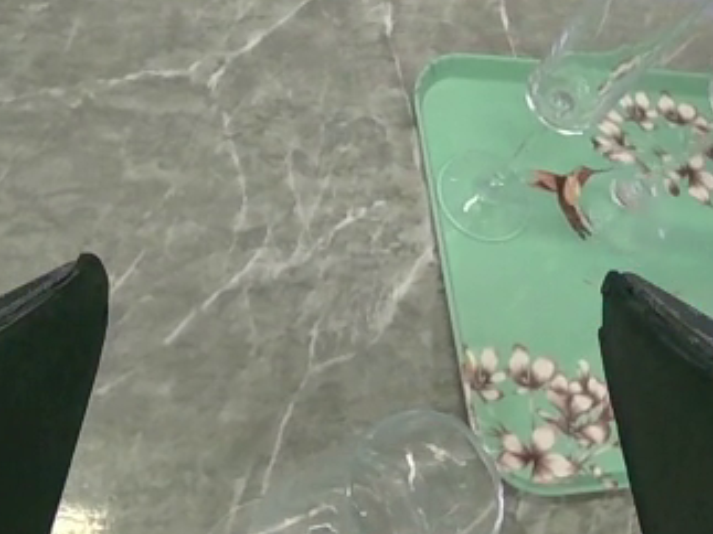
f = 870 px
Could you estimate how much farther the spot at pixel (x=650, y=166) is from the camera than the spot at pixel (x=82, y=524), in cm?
About 19.1 centimetres.
